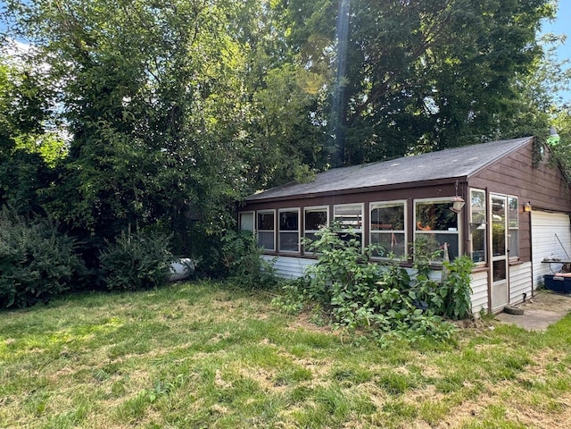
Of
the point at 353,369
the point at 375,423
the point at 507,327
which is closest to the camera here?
the point at 375,423

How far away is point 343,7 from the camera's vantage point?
42.1 ft

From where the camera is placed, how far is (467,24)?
471 inches

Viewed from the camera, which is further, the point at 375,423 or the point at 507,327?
the point at 507,327

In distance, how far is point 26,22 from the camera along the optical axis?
27.1 feet

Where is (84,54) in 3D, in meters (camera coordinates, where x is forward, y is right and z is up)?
(8.38, -5.09, 4.03)

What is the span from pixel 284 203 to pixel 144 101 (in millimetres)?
4582

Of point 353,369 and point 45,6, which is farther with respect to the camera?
point 45,6

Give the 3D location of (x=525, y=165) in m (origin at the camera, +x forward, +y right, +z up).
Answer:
(7.09, 5.13, 1.04)

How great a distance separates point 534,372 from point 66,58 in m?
10.9

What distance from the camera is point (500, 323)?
5266mm

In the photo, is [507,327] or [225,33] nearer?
[507,327]

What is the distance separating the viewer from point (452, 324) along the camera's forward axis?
15.2ft

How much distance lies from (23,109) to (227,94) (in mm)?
5399

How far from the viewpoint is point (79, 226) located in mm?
8531

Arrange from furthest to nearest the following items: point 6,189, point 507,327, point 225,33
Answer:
point 225,33, point 6,189, point 507,327

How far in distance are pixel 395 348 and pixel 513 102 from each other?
533 inches

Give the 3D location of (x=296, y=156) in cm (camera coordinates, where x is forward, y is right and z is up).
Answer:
(1204, 41, 209)

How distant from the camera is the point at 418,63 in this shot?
1499 cm

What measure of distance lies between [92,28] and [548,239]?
12.7m

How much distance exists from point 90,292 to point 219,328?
15.3 ft

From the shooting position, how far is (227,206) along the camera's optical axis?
10.3 metres

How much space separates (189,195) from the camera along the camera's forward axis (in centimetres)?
877
